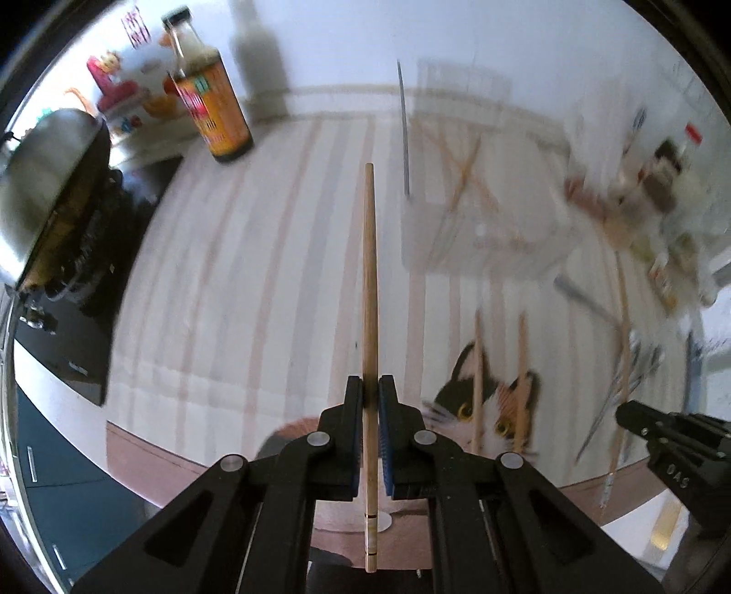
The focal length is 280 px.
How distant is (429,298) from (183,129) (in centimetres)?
48.2

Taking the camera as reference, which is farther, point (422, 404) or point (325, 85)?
point (325, 85)

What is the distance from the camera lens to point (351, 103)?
0.315 metres

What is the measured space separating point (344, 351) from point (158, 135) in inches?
20.15

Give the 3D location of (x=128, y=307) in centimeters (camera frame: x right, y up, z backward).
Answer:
(-29.4, 0.3, -25.4)

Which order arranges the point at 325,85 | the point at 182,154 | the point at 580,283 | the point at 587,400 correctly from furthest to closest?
the point at 182,154 > the point at 325,85 > the point at 580,283 > the point at 587,400

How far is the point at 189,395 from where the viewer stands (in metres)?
0.226

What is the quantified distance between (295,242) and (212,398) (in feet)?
0.573

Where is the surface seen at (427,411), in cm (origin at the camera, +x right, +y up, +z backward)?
(5.2, -8.6, -22.3)

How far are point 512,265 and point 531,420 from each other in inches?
6.18

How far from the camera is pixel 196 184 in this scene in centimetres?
30.5

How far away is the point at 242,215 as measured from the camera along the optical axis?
28.5cm

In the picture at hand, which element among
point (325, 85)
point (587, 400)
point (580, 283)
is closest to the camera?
point (587, 400)

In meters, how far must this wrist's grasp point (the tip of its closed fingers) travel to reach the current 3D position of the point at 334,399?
0.108

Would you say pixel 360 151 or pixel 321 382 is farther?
pixel 360 151

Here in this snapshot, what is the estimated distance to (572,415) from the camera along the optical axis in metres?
0.214

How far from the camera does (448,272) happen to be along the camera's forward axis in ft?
0.851

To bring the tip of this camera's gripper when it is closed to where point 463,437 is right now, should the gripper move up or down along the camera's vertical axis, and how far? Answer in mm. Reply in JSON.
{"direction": "down", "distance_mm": 77}

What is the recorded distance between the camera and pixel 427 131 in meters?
0.318

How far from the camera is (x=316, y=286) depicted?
258mm

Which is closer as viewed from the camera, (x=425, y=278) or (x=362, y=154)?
(x=425, y=278)

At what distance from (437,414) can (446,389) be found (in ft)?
0.073

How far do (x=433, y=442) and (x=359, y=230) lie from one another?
23.6 cm

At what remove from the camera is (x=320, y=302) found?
0.253m

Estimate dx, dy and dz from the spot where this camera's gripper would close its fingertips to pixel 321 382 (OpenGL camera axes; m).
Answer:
(-0.038, -0.027, -0.101)

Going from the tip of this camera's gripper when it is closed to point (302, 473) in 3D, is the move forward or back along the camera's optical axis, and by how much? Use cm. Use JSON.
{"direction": "back", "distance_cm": 7.1}

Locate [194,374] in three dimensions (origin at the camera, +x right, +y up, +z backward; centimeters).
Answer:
(-16.8, -6.4, -23.3)
